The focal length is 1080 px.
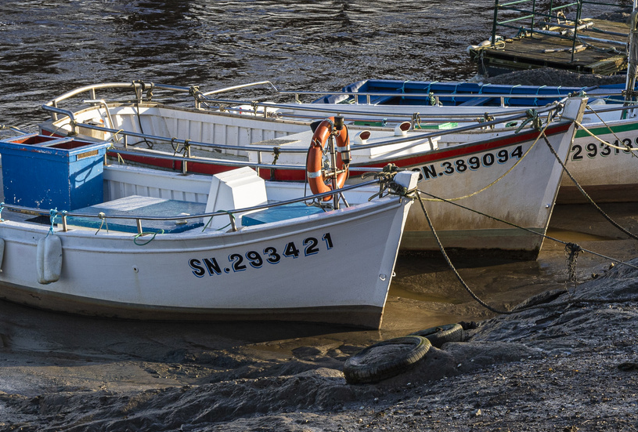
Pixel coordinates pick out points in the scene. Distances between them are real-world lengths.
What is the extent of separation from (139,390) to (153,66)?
12.5 metres

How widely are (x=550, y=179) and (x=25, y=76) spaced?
11129mm

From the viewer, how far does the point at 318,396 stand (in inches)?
285

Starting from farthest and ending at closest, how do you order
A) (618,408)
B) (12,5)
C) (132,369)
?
(12,5)
(132,369)
(618,408)

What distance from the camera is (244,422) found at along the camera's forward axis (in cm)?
683

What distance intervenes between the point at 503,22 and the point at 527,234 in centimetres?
721

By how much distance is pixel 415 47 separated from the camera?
20.7 m

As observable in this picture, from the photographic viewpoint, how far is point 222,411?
24.0ft

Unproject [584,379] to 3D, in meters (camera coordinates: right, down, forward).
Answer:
(1.65, 1.02, 6.74)

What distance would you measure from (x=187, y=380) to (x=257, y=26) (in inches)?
600

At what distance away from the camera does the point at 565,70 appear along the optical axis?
16116mm

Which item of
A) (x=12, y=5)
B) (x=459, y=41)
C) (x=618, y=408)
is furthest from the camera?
(x=12, y=5)

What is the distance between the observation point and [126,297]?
33.2ft

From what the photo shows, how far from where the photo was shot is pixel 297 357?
9.22 m

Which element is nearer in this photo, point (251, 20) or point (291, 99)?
point (291, 99)

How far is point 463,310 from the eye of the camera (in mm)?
10240

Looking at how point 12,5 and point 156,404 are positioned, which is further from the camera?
point 12,5

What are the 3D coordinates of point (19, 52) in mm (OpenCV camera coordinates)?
(-5825, -3174, 21030)

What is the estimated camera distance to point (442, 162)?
11422 millimetres

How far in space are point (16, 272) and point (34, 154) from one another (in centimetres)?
141

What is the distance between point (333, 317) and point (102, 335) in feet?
7.05

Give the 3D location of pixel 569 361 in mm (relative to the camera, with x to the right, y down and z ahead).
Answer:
(1666, 962, 7195)

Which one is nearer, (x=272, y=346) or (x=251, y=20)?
(x=272, y=346)
